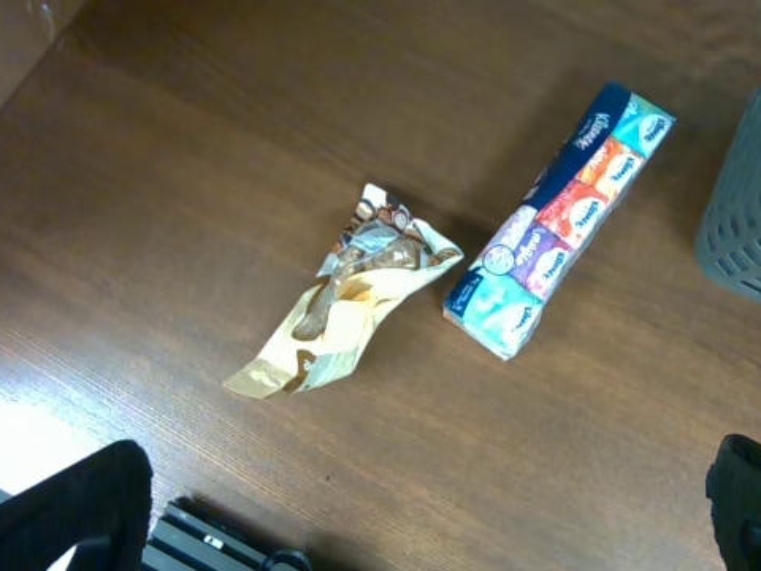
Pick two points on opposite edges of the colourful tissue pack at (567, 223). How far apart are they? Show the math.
True size ~ 6.7 cm
Edge pixels: (528, 194), (590, 240)
Size in the image = sqrt((590 - 528)**2 + (240 - 194)**2) = 77 px
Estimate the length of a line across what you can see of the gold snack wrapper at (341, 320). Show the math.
True size ~ 17.6 cm
Edge pixels: (290, 392), (416, 219)
Size in the image = sqrt((416 - 290)**2 + (392 - 219)**2) = 214 px
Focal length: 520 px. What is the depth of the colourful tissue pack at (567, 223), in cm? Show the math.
Depth = focal length * true size / size in the image = 520 * 6.7 / 77 = 45.2 cm
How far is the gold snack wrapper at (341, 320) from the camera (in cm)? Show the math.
Depth = focal length * true size / size in the image = 520 * 17.6 / 214 = 42.8 cm
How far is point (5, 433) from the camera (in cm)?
44.0
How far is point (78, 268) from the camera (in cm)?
47.3
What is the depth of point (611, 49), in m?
0.55
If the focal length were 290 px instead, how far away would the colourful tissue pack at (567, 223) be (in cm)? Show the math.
Depth = focal length * true size / size in the image = 290 * 6.7 / 77 = 25.2 cm
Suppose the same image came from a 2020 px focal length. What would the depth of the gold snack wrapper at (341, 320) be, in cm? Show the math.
Depth = focal length * true size / size in the image = 2020 * 17.6 / 214 = 166.1 cm
